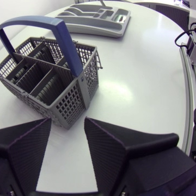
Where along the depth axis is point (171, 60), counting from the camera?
36.0 centimeters.
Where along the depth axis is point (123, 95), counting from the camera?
30.6 centimeters.
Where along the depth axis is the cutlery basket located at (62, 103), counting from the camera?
18.9 centimeters.
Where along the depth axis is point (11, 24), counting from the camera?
14.3 centimeters.
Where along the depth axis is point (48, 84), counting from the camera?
22.0 centimeters.
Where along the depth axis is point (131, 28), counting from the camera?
47.5 centimeters.
